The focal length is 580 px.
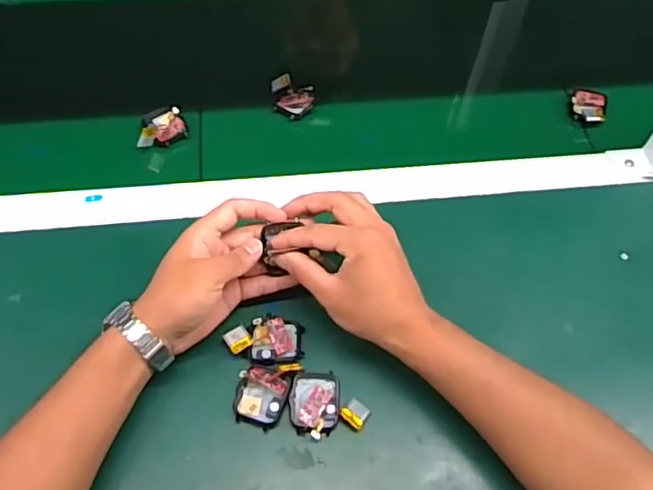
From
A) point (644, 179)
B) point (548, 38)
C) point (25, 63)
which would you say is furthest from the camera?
point (25, 63)

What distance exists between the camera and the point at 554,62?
1016mm

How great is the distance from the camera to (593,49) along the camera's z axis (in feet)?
3.131

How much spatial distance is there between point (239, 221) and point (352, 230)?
93 millimetres

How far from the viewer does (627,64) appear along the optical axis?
919 mm

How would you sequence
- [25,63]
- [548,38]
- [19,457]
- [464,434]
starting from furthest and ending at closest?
[25,63] > [548,38] > [464,434] > [19,457]

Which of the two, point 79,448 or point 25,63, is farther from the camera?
point 25,63

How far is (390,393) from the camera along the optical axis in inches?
18.01

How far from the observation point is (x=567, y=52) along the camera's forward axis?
99.0 cm

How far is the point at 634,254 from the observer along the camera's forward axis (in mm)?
530

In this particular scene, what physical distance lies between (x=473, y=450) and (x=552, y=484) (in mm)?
69

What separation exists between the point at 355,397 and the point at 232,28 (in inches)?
39.26

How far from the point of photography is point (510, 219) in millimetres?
540

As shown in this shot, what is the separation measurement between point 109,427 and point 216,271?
0.428ft

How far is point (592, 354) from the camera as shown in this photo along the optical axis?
19.23 inches

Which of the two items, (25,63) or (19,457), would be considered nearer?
(19,457)

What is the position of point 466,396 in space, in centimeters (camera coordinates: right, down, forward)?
(9.9, 10.6, 40.6)

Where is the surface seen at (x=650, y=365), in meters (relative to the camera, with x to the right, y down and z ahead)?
(0.272, 0.101, 0.484)

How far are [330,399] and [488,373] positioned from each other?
121 millimetres

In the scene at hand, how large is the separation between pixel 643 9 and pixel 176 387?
2.834 feet

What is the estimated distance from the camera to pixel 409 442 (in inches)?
17.28

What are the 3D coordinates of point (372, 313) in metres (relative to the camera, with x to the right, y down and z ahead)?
(0.033, 0.050, 0.416)

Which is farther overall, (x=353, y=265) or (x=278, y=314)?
(x=278, y=314)
